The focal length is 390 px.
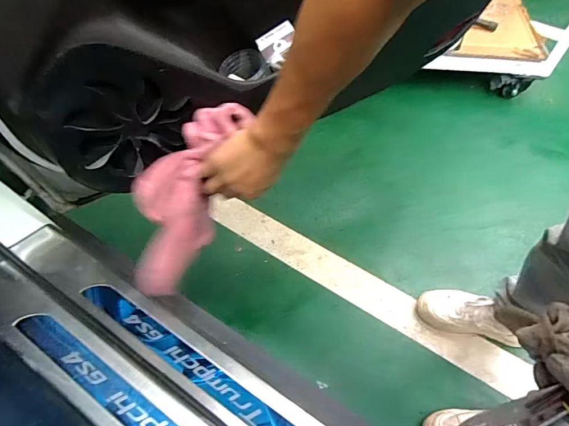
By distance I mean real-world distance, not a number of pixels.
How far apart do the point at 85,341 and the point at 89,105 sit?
276 mm

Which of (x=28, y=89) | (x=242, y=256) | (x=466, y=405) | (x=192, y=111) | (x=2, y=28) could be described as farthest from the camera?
(x=242, y=256)

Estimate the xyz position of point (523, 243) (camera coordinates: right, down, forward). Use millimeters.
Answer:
(672, 87, 1110)

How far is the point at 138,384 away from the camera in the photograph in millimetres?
442

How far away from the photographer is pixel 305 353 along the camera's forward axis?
907 mm

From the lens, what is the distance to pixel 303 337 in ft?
3.06

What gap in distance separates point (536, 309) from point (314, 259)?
1.669 feet

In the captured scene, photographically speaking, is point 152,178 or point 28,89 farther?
point 152,178

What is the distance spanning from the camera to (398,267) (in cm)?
105.9

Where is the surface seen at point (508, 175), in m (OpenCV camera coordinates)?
(0.719, -0.120, 1.265)

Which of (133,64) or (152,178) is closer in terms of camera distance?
(133,64)

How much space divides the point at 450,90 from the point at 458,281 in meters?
0.76

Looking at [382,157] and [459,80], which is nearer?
[382,157]

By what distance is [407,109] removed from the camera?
54.59 inches

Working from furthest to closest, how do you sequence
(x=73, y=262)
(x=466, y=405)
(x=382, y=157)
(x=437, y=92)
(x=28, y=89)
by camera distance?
(x=437, y=92), (x=382, y=157), (x=466, y=405), (x=73, y=262), (x=28, y=89)

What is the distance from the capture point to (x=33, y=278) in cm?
51.2

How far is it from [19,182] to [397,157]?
105.1 centimetres

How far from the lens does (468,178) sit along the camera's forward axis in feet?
4.13

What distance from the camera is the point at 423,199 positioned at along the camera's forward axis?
47.36 inches

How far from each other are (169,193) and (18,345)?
25.2 centimetres

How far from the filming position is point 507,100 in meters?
1.44

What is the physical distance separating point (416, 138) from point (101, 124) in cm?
112.1

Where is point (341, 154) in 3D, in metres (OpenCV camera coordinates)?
(0.187, -0.192, 1.282)
